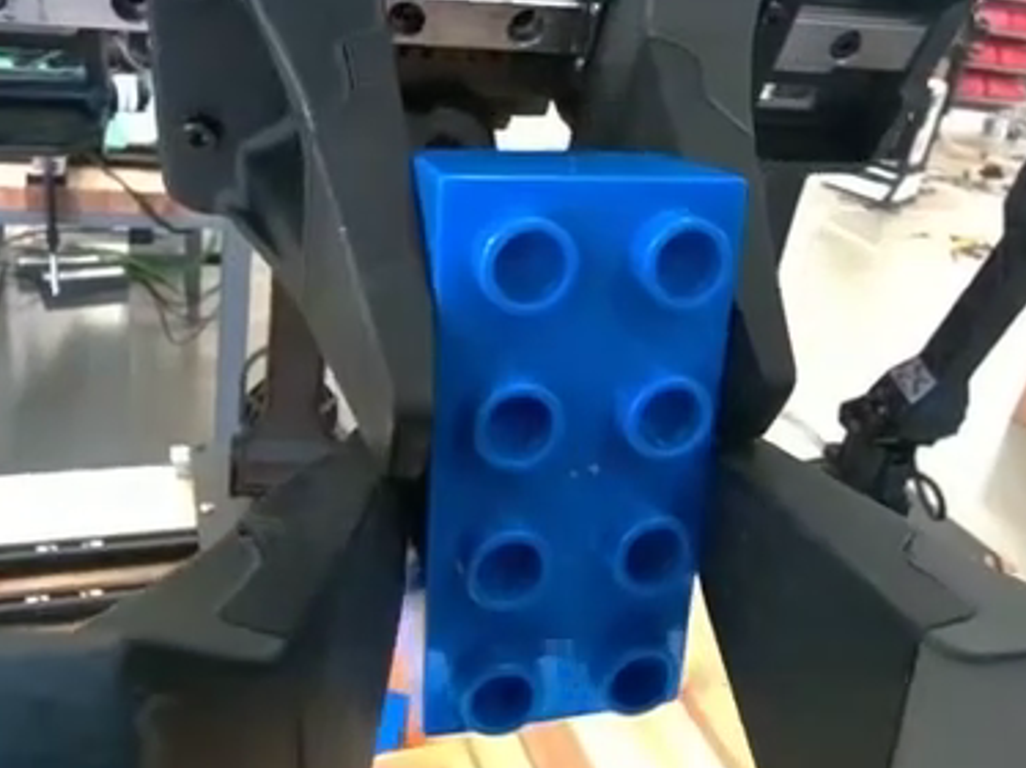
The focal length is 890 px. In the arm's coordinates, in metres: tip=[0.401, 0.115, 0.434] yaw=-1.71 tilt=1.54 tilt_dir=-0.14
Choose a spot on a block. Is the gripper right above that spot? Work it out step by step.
Block: at (571, 464)
Where the gripper would land: (557, 462)
Gap right in the picture ≈ 0.000 m
Gap up in the picture ≈ -0.012 m
Picture right, in the arm's axes = (cos(yaw), sin(yaw)) = (cos(-1.71), sin(-1.71)) = (-0.139, -0.990)
Picture up, in the arm's axes = (-sin(yaw), cos(yaw)) = (0.990, -0.139)
Move = gap right × picture right + gap up × picture up = 0.000 × (-0.139, -0.990) + (-0.012) × (0.990, -0.139) = (-0.012, 0.002) m
Goal = tip + move = (0.401, 0.115) + (-0.012, 0.002) = (0.389, 0.117) m
Distance to move = √((-0.012)² + 0.002²) = 0.012 m
Lined up (within 0.02 m)? 0.012 < 0.02, so yes
